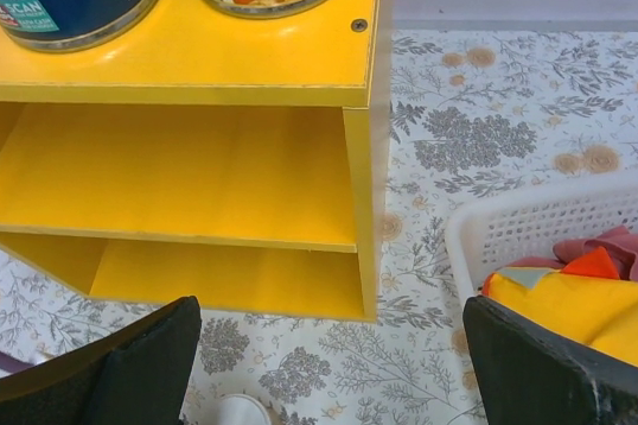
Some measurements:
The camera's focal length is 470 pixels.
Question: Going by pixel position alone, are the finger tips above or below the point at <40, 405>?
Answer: above

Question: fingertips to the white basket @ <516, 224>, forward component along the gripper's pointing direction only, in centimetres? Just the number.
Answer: 23.3

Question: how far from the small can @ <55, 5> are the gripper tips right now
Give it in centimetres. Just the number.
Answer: 18.1

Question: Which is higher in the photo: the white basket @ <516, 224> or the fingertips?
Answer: the white basket @ <516, 224>

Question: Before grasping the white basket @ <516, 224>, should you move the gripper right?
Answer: yes

